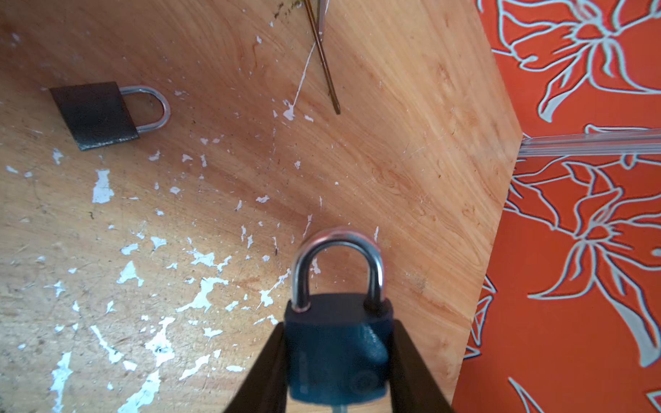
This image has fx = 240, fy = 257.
Pixel (271, 159) farther than pixel (309, 351) by? -> I'd say 0.136 m.
If I drew a straight line from pixel (288, 106) to pixel (271, 159), how long would it be? -> About 0.048 m.
I want to know how far pixel (603, 384) is from pixel (268, 166). -> Straight line: 0.650 m.
So how far away from us is pixel (268, 166) in this picture? -> Close to 0.216 m.
Depth reading at pixel (423, 273)? -> I'd estimate 0.385 m.
Of pixel (570, 211) and pixel (288, 106), which one is farther from the camera? -> That would be pixel (570, 211).
